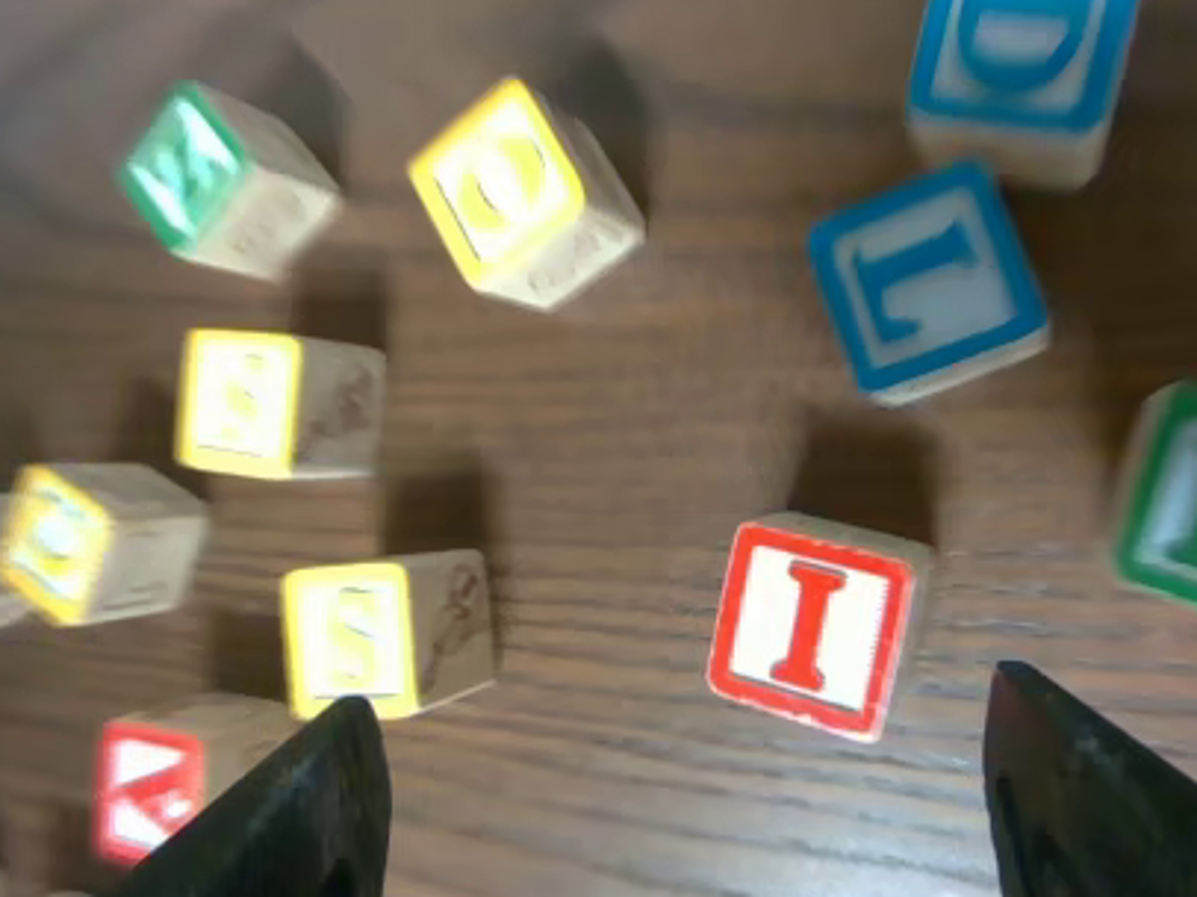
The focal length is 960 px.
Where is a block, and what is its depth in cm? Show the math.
Location: (523, 190)
Opposite edges: (460, 116), (585, 284)
Span in the image = sqrt((585 - 460)^2 + (284 - 116)^2) = 209 px
True span ≈ 4.1 cm
Depth = focal length * true span / span in the image = 960 * 4.1 / 209 = 18.8 cm
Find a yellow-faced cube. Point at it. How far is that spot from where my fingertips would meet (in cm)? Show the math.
Where the fingertips would meet: at (657, 769), depth ≈ 9.5 cm
Yellow-faced cube: at (287, 393), depth ≈ 19.9 cm
Forward = object depth - fingertip depth = 19.9 - 9.5 = 10.4 cm
Right of the fingertips ≈ -7.7 cm
Down from the fingertips ≈ -4.0 cm
Straight-line distance = sqrt(forward^2 + right^2 + down^2) = sqrt(10.4^2 + (-7.7)^2 + (-4.0)^2) = 13.5 cm
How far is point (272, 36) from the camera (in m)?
0.245
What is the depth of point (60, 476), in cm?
22.5
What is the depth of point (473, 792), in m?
0.212
